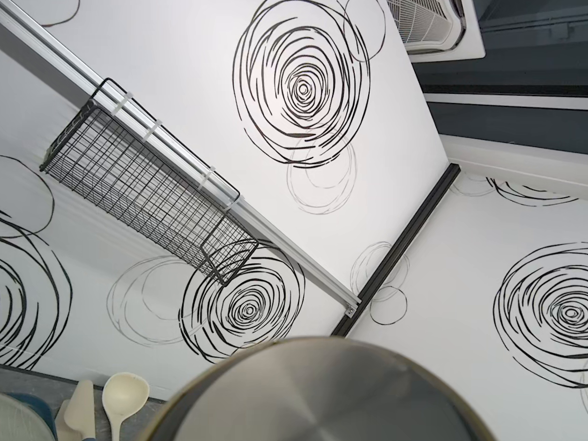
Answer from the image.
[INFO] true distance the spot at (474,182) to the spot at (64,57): 0.984 m
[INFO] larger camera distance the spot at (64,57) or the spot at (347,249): the spot at (347,249)
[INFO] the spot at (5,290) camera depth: 0.529 m
